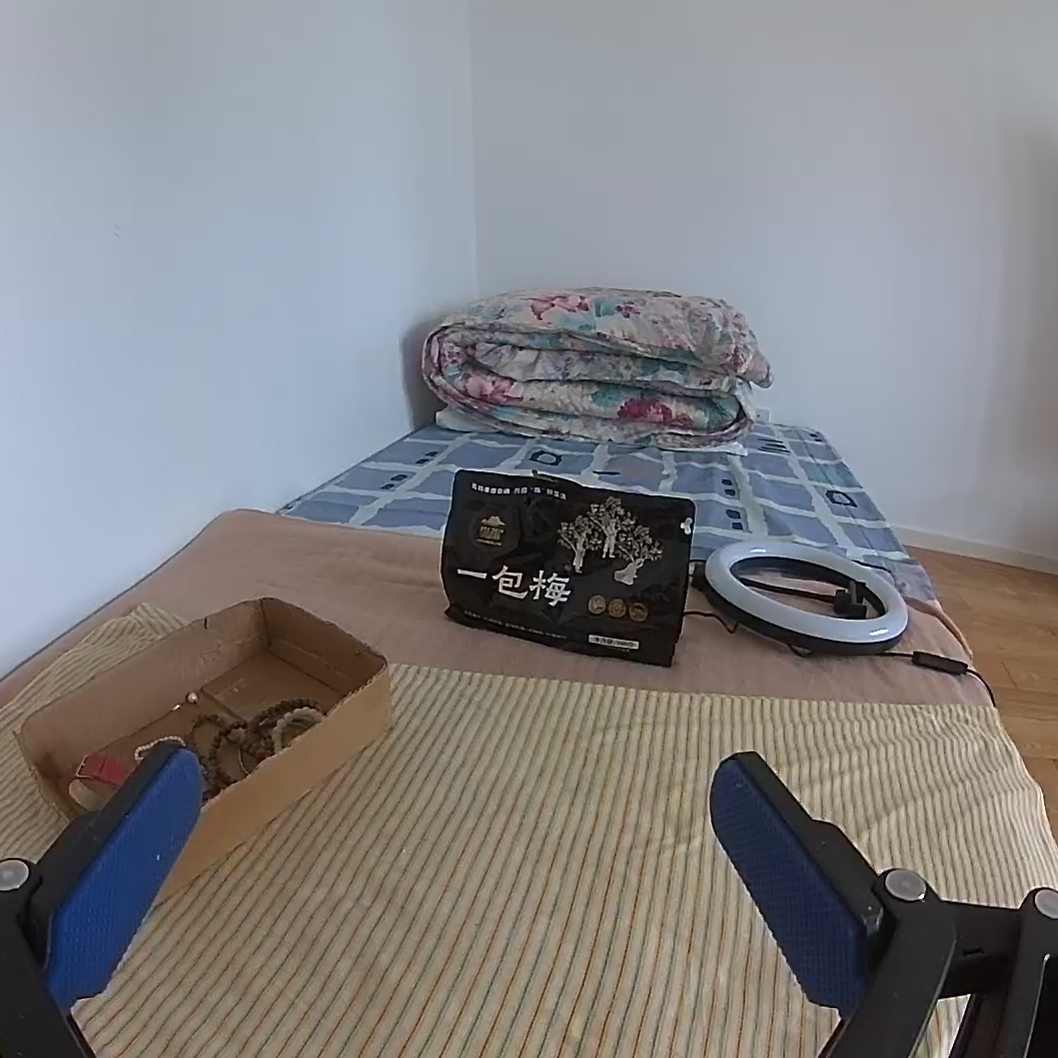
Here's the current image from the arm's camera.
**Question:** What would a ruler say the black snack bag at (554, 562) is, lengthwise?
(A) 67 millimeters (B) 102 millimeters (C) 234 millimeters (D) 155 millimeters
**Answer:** (C)

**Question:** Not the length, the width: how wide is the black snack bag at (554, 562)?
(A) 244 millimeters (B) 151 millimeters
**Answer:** (B)

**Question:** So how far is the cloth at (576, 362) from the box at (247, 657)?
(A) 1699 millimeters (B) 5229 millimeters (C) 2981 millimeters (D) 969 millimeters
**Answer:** (D)

